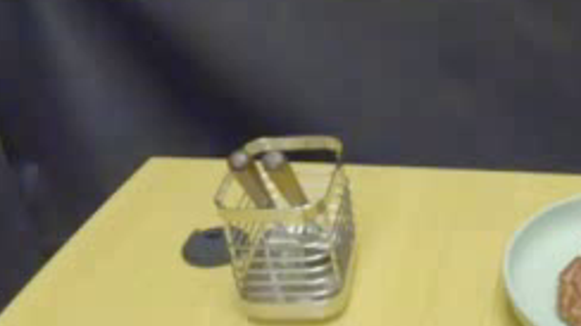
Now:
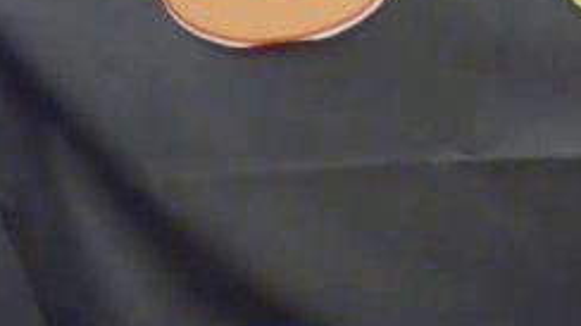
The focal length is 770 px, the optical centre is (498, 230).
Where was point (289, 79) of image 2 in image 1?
out of view
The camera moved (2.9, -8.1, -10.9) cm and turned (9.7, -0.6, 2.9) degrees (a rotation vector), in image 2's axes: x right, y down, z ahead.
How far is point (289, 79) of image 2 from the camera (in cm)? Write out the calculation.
In image 1: out of view, so can't triangulate
Depth: about 79.7 cm
